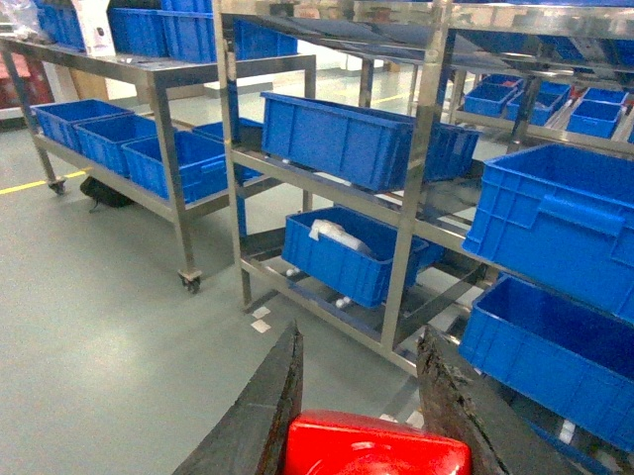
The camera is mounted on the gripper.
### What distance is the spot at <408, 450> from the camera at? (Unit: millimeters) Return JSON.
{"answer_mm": 69}

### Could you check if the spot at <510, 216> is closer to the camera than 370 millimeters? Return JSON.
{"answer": false}

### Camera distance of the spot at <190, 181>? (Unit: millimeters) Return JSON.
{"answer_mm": 1542}

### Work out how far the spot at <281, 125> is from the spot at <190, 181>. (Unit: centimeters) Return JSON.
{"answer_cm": 55.3}

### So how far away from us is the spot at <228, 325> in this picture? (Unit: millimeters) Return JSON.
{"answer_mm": 1561}

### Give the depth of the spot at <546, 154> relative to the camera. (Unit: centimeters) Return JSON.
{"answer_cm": 93.3}

